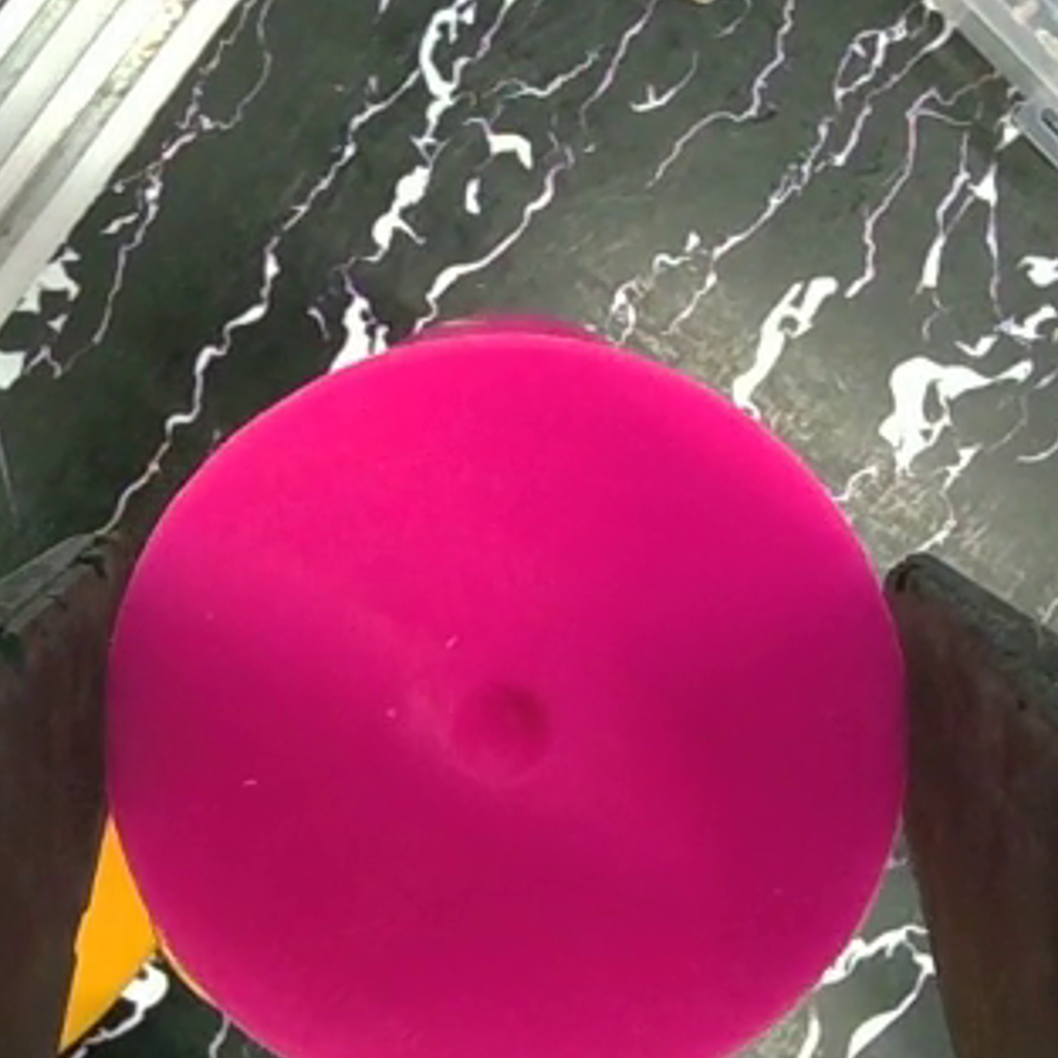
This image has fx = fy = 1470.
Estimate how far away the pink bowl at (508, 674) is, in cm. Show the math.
True size ≈ 7.2 cm
Edge pixels: (113, 725), (900, 725)
Size in the image = 900 - 113 = 787 px
Depth = focal length * true size / size in the image = 1470 * 7.2 / 787 = 13.4 cm
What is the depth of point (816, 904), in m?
0.133
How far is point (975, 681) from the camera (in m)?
0.119
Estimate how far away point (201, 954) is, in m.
0.134
